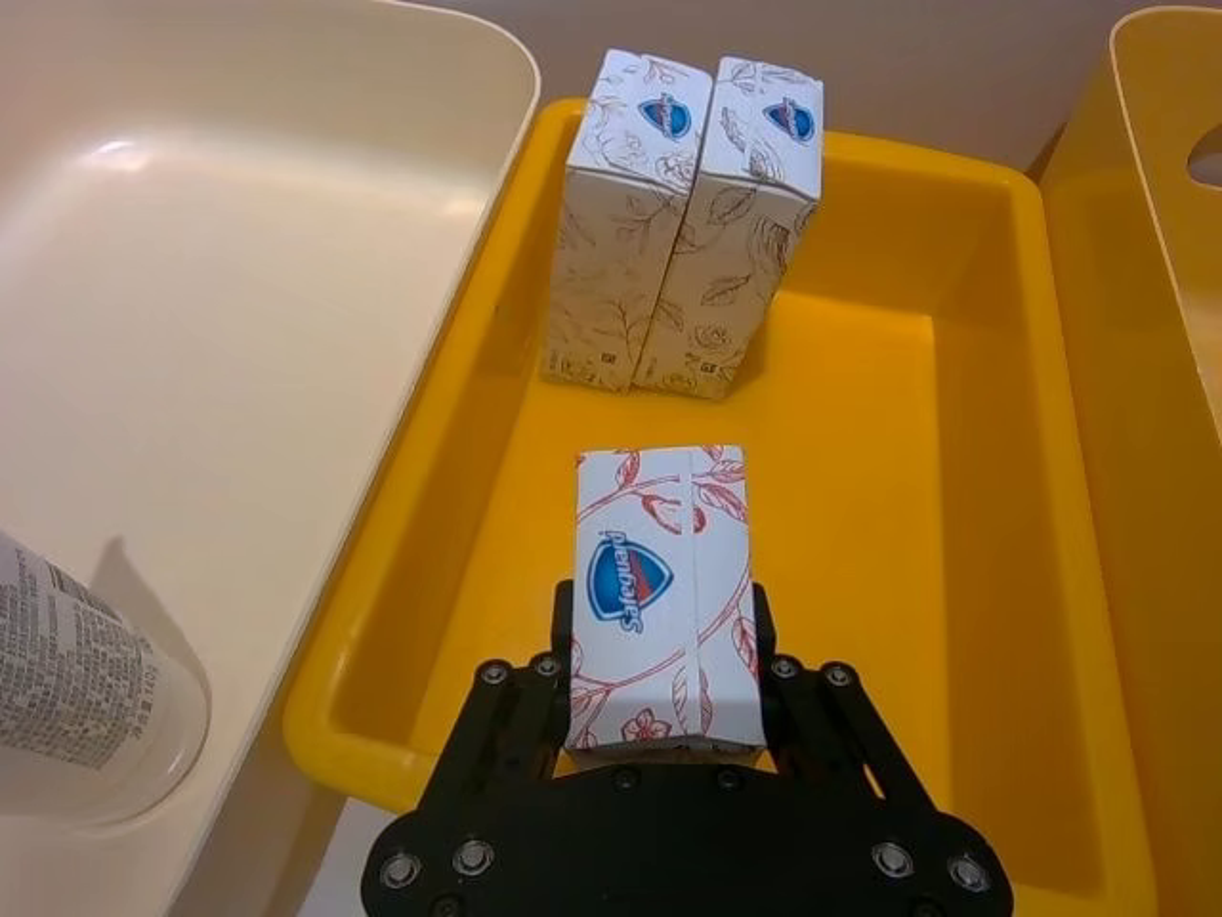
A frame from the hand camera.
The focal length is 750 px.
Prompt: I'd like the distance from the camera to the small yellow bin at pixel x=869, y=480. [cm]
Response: 27.6 centimetres.

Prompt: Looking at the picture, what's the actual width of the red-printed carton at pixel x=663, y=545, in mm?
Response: 34 millimetres.

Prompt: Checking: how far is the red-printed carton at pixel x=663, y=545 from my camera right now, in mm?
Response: 147 millimetres.

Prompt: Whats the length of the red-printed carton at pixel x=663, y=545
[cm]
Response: 5.8 centimetres.

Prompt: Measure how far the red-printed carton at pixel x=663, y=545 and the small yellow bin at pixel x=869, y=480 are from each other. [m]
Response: 0.154 metres.

